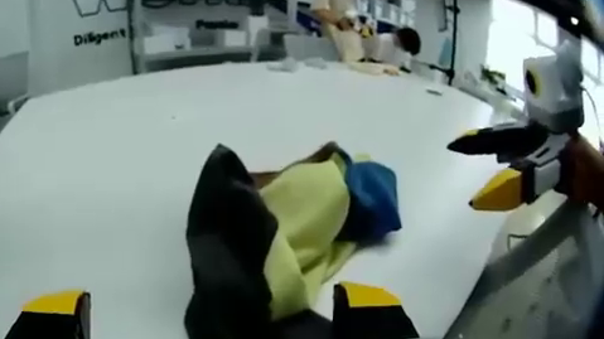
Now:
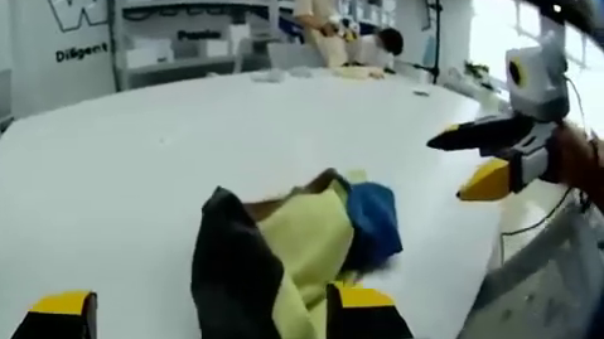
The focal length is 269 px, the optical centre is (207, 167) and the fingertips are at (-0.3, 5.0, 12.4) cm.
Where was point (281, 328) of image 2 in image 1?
[272, 282]
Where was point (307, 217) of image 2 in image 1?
[306, 184]
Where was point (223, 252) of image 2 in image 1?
[221, 208]
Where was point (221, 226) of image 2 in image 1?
[220, 182]
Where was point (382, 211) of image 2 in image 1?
[383, 189]
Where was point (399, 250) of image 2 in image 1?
[398, 227]
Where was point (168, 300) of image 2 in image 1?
[163, 261]
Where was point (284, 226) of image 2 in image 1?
[283, 191]
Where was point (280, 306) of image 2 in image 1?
[272, 261]
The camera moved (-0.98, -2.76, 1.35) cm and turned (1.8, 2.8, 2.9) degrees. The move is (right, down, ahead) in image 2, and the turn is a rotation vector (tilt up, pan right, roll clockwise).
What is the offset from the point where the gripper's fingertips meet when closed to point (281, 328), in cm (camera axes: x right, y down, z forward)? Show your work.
Same point in image 1: (272, 282)
Lens distortion: too large to triangulate
Estimated depth ≈ 15.9 cm
Right of the camera ≈ 5.2 cm
Down from the camera ≈ 11.3 cm
From the fingertips = (right, down, depth) - fingertips = (5.2, 11.3, 15.9) - (-0.3, 5.0, 12.4) = (5.5, 6.3, 3.5) cm
Would closing now pinch that exact spot? no
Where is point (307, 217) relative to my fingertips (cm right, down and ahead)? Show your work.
Same point in image 1: (306, 184)
Lens distortion: too large to triangulate
Estimated depth ≈ 23.7 cm
Right of the camera ≈ 9.3 cm
Down from the camera ≈ 4.7 cm
From the fingertips = (right, down, depth) - fingertips = (9.3, 4.7, 23.7) - (-0.3, 5.0, 12.4) = (9.6, -0.3, 11.3) cm
Would closing now pinch that exact spot? no
